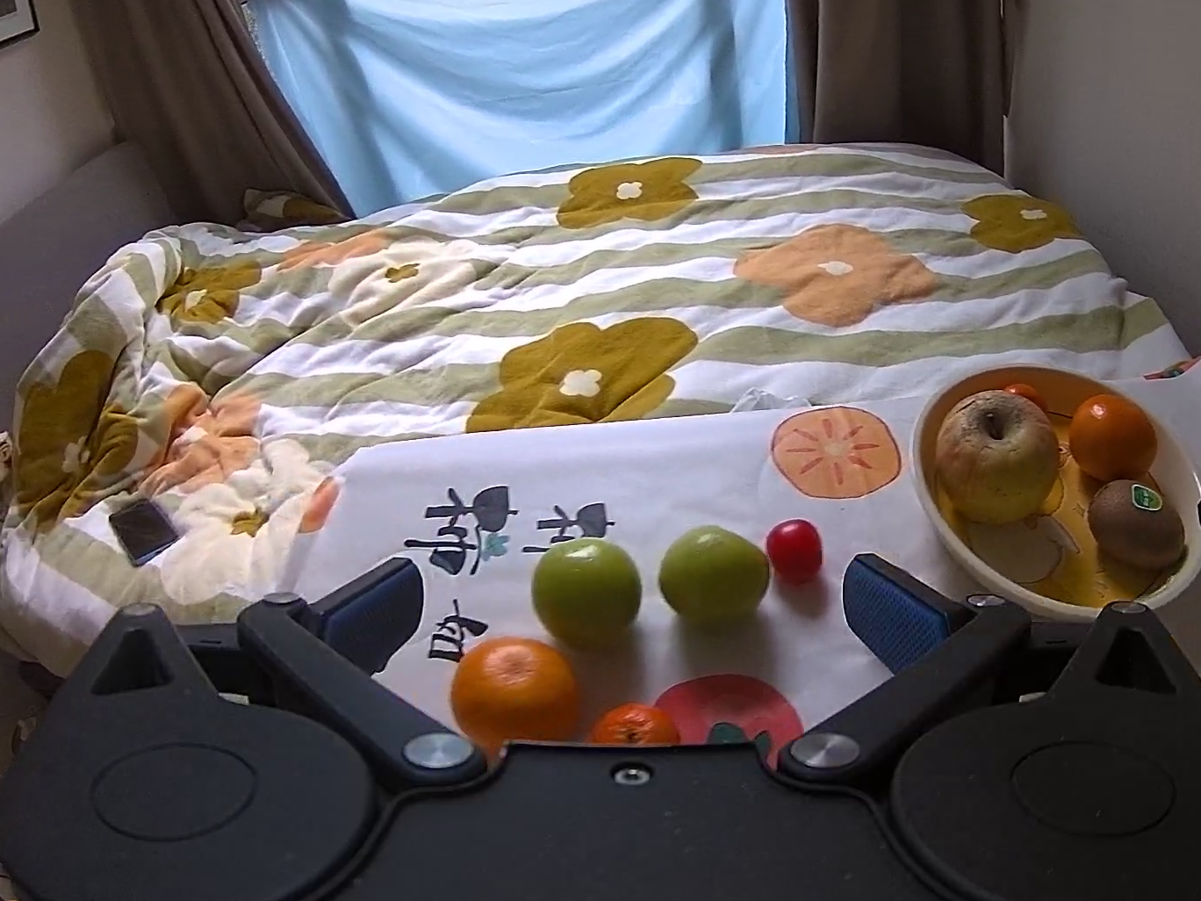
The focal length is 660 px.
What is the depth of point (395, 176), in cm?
159.6
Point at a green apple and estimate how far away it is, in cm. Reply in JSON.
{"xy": [586, 584], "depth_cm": 30.6}
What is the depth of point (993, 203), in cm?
103.9
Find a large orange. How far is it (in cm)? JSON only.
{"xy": [513, 688], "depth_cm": 25.9}
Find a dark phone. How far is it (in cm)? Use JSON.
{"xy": [142, 525], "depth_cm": 70.8}
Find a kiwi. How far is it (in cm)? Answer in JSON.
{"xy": [1132, 521], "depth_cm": 27.5}
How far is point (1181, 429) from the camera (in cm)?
36.3
